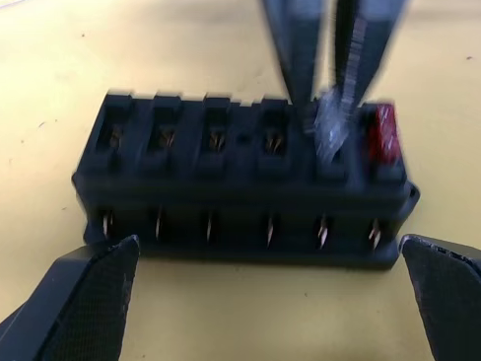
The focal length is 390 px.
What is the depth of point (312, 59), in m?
0.09
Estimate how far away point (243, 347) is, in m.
0.11
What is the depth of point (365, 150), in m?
0.11
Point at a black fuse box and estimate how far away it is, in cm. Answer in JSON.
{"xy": [210, 178], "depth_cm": 10.6}
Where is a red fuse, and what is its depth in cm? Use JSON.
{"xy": [383, 139], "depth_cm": 10.3}
